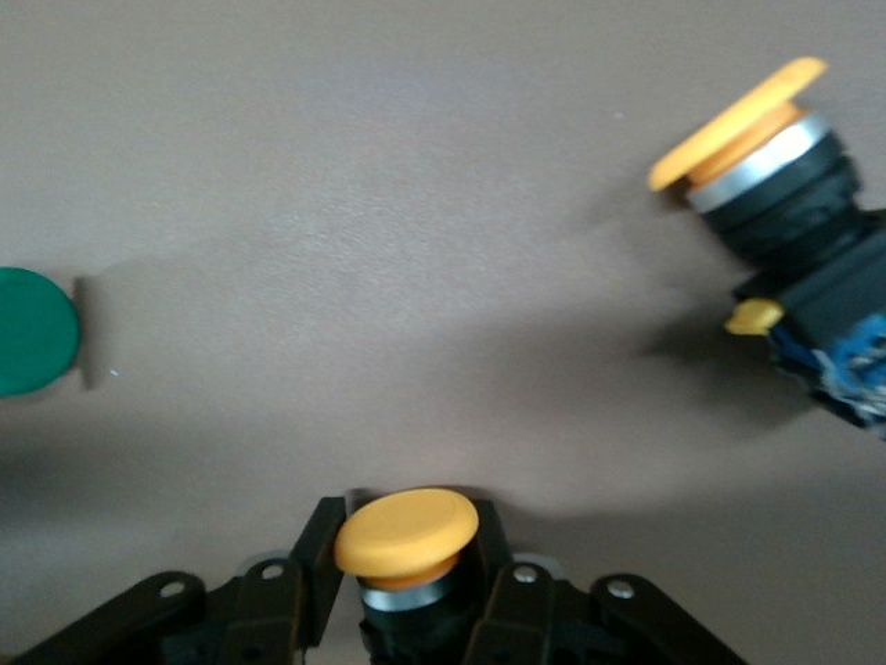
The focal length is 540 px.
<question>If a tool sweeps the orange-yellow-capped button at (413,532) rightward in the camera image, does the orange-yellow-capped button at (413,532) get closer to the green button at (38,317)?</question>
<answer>No.</answer>
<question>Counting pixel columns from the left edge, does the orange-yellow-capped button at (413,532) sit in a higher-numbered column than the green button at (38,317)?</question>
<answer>Yes.</answer>
